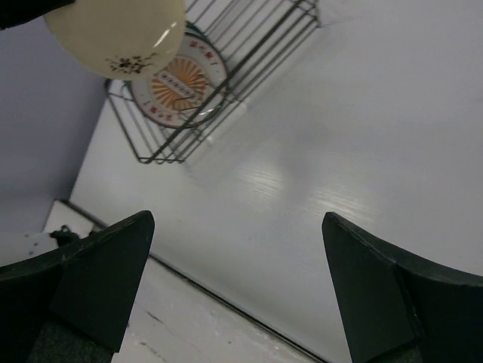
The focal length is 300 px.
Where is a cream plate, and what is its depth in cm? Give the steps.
Pixel: (124, 39)
Edge pixels: (56, 40), (182, 40)
Span in pixels = 182 - 56 = 126 px
True span: about 14.0 cm
Depth = focal length * true span / span in pixels = 300 * 14.0 / 126 = 33.3 cm
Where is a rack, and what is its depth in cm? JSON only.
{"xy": [255, 34], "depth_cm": 57.0}
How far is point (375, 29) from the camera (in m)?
0.46
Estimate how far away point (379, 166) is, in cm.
42.1
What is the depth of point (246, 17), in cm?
59.0
